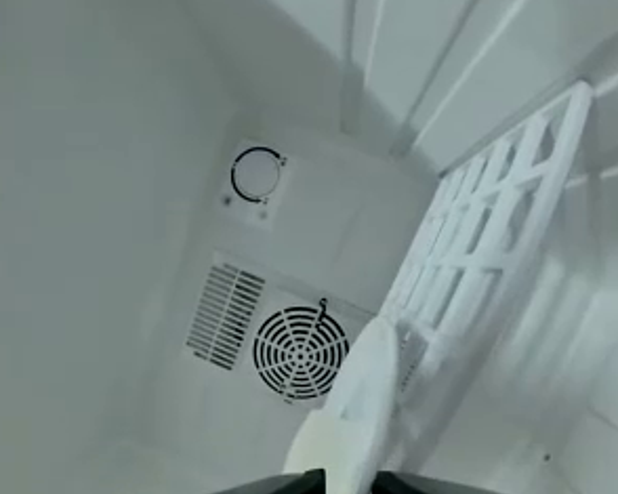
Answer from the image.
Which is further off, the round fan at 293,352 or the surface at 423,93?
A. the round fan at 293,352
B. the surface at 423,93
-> A. the round fan at 293,352
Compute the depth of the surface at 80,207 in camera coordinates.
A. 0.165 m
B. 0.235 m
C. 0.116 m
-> A. 0.165 m
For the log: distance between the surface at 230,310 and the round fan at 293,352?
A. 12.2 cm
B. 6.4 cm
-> B. 6.4 cm
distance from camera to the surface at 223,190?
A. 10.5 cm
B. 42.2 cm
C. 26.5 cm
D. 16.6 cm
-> C. 26.5 cm
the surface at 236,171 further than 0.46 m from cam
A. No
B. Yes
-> A. No
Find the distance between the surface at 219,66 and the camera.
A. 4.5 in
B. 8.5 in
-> B. 8.5 in
